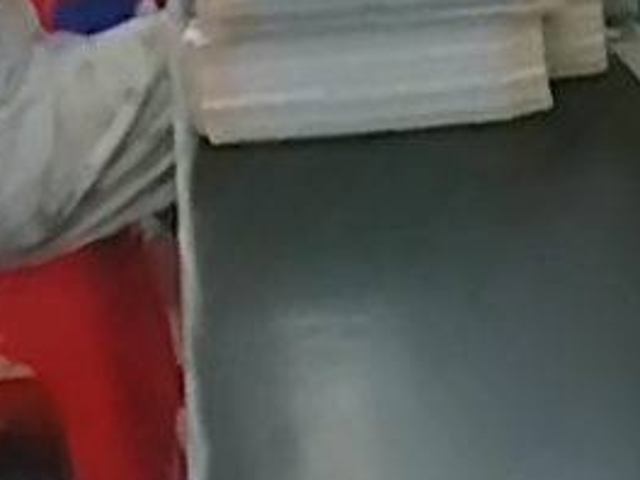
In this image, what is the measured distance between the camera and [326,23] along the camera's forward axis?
840 millimetres

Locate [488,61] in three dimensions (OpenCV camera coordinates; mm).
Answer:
(100, -106, 865)

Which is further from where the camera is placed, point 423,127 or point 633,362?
point 423,127

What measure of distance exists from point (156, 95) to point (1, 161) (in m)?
0.147

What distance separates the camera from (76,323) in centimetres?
161.4

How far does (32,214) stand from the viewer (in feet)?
4.035

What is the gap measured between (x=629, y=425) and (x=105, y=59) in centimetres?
64.4

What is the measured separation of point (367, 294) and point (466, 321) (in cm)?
6.0

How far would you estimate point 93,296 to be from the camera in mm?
1592

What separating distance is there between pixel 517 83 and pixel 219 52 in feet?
0.591

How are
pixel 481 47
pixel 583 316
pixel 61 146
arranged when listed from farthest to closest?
pixel 61 146 > pixel 481 47 > pixel 583 316

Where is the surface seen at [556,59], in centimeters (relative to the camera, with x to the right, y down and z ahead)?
(14.2, -10.9, 87.5)

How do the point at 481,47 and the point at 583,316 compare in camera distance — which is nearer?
the point at 583,316

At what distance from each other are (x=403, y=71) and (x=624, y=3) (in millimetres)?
181

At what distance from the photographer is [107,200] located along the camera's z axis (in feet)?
4.123

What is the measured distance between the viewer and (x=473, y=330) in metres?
0.767

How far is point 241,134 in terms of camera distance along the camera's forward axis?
84.9 centimetres

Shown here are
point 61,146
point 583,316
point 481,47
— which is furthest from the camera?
point 61,146

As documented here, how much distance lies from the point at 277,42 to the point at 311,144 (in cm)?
6.7

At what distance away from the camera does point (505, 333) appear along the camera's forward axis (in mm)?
764

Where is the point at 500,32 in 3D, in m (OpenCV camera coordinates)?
(0.107, -0.123, 0.862)

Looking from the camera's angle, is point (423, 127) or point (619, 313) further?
point (423, 127)

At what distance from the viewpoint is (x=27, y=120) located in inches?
47.70
